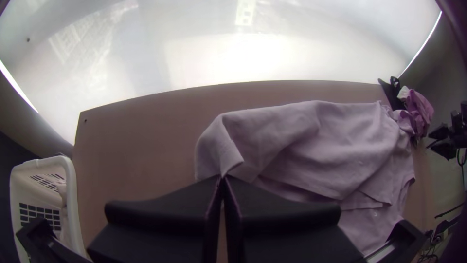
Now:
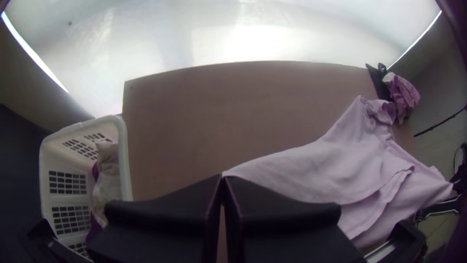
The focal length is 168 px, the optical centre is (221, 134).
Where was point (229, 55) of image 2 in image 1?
[214, 76]
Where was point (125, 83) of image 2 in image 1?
[81, 114]
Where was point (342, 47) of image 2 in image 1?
[348, 60]
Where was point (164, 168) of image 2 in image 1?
hidden
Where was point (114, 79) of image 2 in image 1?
[82, 106]
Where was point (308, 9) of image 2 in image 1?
[311, 12]
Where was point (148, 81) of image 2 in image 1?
[104, 112]
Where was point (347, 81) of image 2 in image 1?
[360, 101]
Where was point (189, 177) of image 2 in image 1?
hidden
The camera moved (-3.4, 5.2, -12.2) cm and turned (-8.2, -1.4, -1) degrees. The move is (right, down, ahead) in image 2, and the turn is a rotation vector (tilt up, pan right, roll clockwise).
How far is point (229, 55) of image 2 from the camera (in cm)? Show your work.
In image 1: (214, 76)
Lens distortion: too large to triangulate
Depth by eye ≈ 54.1 cm
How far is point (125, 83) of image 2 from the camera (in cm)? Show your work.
In image 1: (81, 114)
Lens distortion: too large to triangulate
Depth by eye ≈ 38.3 cm
